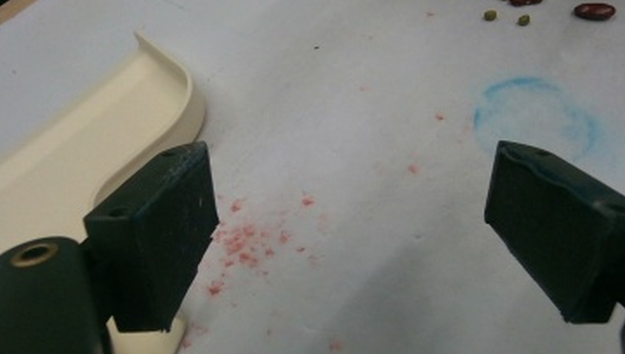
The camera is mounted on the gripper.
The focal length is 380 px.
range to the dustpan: 21.3 centimetres
